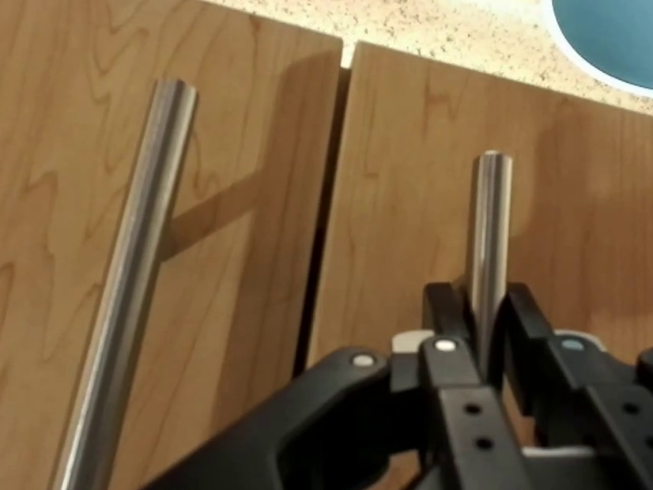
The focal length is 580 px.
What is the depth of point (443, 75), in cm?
21.5
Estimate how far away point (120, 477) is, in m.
0.159
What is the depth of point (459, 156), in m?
0.208
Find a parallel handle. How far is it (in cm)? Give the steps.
Pixel: (126, 301)
Edges: (98, 314), (142, 325)
Span in pixels = √((142 − 98)² + (325 − 314)²) = 45 px
Real span ≈ 1.1 cm
Depth = focal length × real span / span in pixels = 580 × 1.1 / 45 = 14.2 cm
